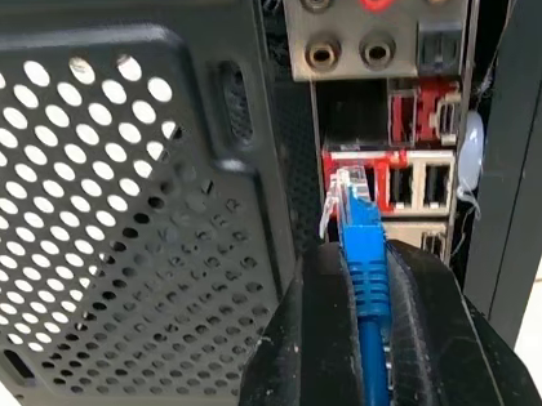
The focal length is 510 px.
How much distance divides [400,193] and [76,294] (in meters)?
0.106

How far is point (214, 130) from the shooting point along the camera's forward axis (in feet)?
0.389

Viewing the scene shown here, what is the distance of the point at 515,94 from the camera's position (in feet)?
0.366

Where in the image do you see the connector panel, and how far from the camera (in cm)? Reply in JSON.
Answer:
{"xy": [374, 13], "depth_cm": 10.1}

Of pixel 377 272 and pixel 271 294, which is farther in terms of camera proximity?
pixel 271 294

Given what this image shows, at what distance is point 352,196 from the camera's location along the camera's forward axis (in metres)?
0.114

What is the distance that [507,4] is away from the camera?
0.100m

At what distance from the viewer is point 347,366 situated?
0.200 feet

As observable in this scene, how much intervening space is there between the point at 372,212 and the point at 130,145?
0.059 m

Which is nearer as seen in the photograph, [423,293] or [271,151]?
[423,293]

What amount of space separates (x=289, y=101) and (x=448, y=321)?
0.068m

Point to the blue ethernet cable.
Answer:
(365,290)

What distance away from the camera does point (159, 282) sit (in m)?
0.157

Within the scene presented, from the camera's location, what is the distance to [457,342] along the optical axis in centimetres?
6.4

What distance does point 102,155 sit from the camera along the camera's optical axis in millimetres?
126

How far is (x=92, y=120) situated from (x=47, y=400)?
0.149 metres

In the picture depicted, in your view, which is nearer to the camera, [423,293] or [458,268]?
[423,293]

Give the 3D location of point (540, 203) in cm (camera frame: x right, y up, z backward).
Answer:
(7.2, 0.0, -13.0)

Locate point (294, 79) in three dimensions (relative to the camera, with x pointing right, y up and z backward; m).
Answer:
(0.005, 0.027, -0.113)
